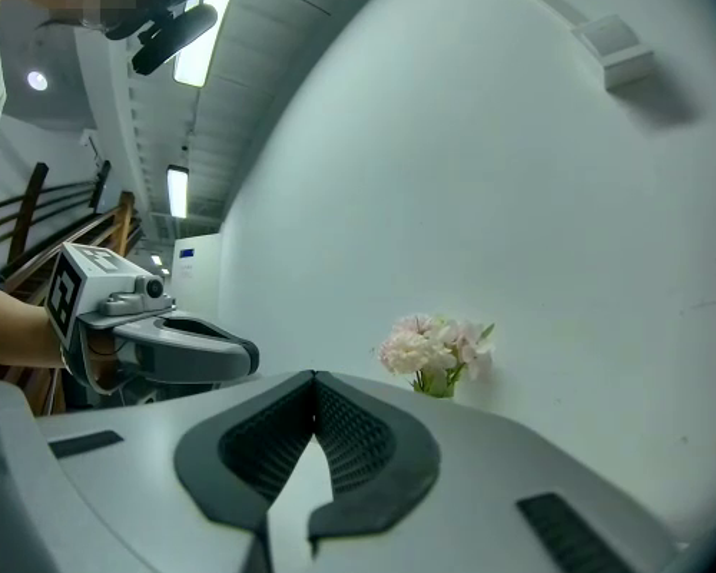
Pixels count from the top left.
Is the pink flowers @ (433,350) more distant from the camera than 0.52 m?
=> No.
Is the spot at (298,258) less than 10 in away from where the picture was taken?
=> No.
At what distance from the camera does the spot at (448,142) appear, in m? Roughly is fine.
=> About 0.31 m.
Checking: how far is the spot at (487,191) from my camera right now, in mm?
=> About 270 mm.
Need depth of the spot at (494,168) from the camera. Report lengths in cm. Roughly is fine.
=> About 26 cm.
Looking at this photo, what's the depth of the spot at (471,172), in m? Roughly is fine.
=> About 0.29 m.
